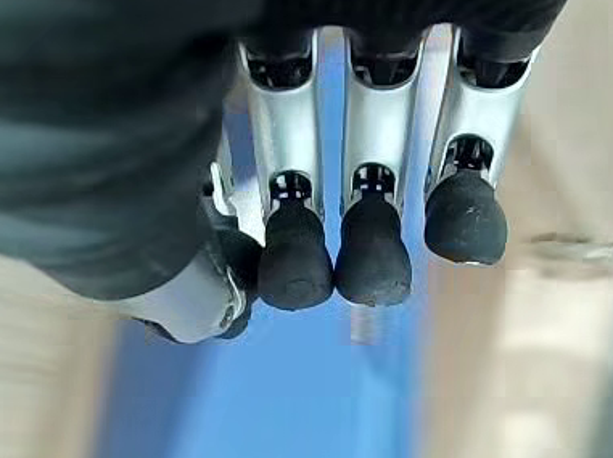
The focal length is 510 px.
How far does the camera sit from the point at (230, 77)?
~7.0 centimeters.
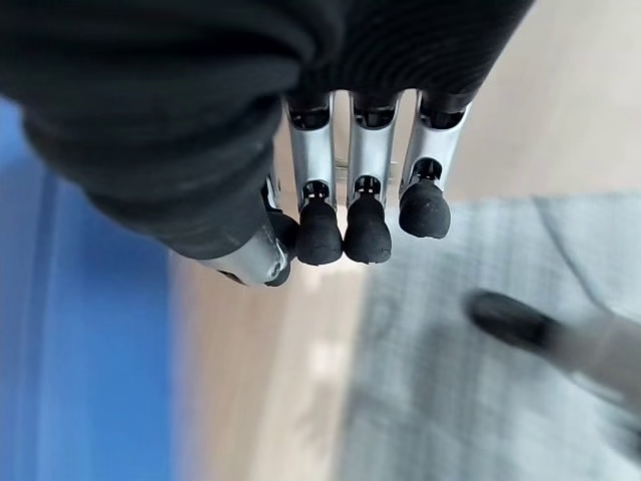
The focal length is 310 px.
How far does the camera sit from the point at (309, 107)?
~10.7 centimeters.
